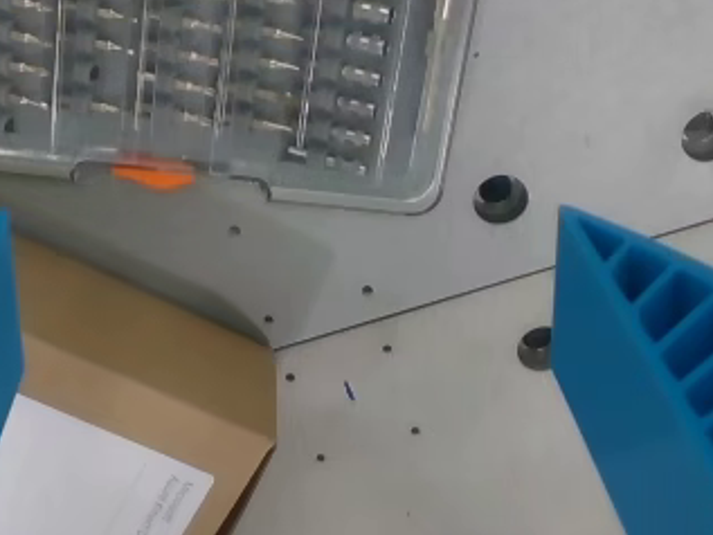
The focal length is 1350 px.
Tell me how far into the scene the point at 448,365 sits, measured from the camera. Measure in centimetres. Digits only. Answer: 48.8
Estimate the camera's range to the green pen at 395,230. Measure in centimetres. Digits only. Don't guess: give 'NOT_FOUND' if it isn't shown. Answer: NOT_FOUND
Locate a brown envelope with one point. Don't guess: give 'NOT_FOUND' if it isn't shown. Answer: 158,423
